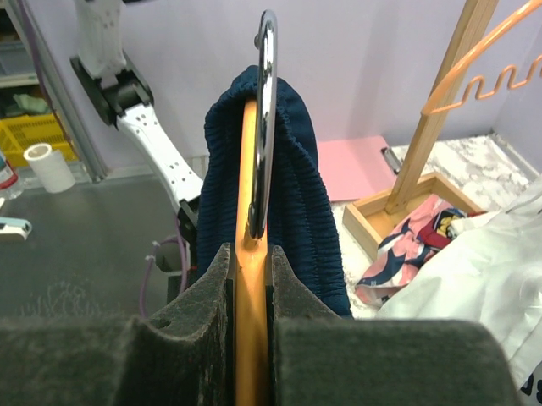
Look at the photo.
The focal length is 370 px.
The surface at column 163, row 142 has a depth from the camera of 63.1 cm.
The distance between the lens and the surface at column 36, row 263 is 71.0 cm.
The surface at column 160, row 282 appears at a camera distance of 67.6 cm.
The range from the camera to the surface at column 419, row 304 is 55.0 cm.
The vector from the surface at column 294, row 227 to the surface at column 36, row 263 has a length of 71.1 cm.
